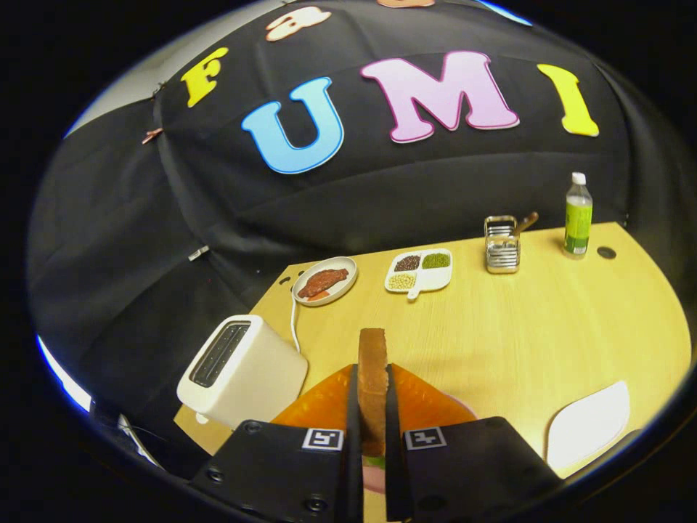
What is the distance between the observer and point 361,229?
0.73m

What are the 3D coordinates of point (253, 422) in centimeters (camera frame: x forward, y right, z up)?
(6.3, -3.8, -6.7)

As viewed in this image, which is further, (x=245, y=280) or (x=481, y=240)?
(x=245, y=280)

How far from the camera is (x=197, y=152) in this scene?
71.1 cm

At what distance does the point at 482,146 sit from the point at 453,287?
40.6 cm

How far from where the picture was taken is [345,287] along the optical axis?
58.5 cm

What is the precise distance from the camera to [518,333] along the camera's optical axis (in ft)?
0.96

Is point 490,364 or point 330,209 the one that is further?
point 330,209

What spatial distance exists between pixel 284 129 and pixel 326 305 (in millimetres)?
586

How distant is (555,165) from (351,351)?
72.0 centimetres

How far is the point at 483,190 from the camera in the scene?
524 millimetres

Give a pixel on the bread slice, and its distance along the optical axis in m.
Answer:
(372, 378), 0.098 m

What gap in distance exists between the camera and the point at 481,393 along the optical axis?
23.9cm

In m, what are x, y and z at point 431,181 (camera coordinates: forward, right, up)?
(0.562, 0.211, 0.241)

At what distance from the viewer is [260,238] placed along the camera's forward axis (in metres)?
0.90

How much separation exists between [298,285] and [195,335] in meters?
0.59

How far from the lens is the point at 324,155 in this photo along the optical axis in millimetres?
608

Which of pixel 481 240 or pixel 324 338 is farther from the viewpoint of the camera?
pixel 481 240
